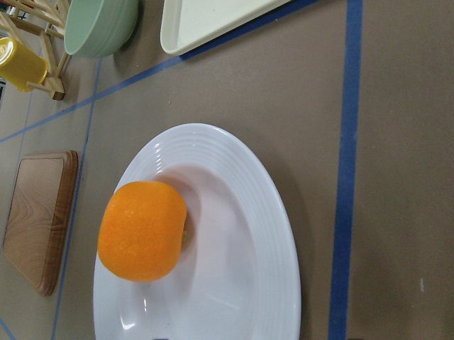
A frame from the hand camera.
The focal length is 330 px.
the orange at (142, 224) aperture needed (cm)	5.9
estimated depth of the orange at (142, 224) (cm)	22.8
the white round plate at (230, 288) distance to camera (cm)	22.2
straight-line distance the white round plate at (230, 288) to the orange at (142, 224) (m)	0.075
